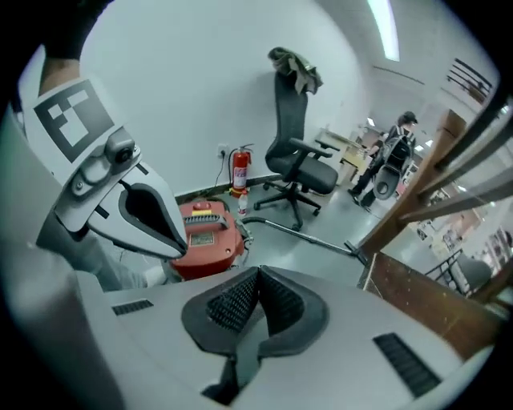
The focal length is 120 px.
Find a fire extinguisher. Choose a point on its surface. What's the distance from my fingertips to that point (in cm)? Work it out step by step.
Where the fingertips would meet: at (252, 262), depth ≈ 10.7 cm
Fire extinguisher: at (243, 153), depth ≈ 95.2 cm
Ahead = object depth − fingertip depth = 95.2 − 10.7 = 84.5 cm
Right of the fingertips ≈ -13.2 cm
Down from the fingertips ≈ -49.2 cm
Total distance = √(ahead² + right² + down²) = √(84.5² + (-13.2)² + (-49.2)²) = 98.7 cm
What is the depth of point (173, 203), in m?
0.13
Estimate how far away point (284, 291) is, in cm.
7.0
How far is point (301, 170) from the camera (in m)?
0.75
